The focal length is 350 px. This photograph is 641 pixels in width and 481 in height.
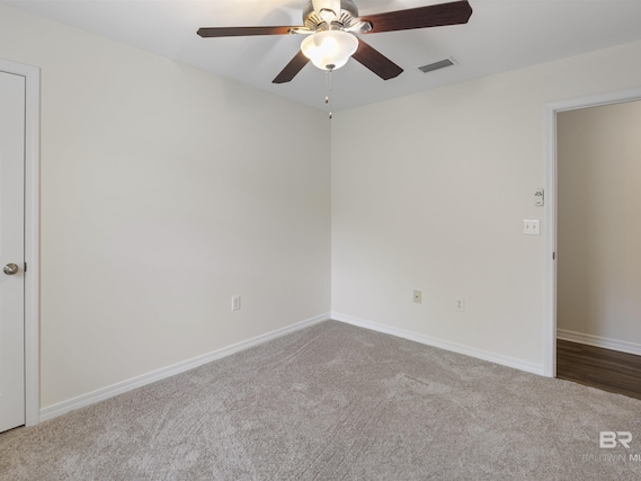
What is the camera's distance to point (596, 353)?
10.6 feet

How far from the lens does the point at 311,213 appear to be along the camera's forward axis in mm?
3782

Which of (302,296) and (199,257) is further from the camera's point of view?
(302,296)

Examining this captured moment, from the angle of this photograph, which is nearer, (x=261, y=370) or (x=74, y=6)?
(x=74, y=6)

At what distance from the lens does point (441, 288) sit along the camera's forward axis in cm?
324

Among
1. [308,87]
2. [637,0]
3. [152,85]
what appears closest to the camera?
[637,0]

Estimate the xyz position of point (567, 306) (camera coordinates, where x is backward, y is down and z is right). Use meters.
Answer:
(-3.60, 0.67, 2.50)

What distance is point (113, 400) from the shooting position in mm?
2276

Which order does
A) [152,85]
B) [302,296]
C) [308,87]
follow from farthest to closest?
[302,296] → [308,87] → [152,85]

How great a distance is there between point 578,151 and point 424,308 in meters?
2.15

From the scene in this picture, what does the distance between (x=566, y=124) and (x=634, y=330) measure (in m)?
2.01

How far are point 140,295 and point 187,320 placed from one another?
43 centimetres

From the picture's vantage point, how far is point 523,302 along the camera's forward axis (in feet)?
9.21

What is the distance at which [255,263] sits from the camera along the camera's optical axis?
127 inches

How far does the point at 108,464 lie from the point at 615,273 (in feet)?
13.7

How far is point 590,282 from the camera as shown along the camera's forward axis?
3466mm

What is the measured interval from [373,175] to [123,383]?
2.83m

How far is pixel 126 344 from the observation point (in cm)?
241

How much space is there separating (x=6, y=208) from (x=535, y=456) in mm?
3091

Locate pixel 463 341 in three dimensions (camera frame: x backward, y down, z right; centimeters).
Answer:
(-313, 90, 126)

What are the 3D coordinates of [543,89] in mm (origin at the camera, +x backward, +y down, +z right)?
(-2656, -1130, 1666)

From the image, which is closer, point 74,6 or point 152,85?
point 74,6

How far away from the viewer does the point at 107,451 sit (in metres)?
1.79
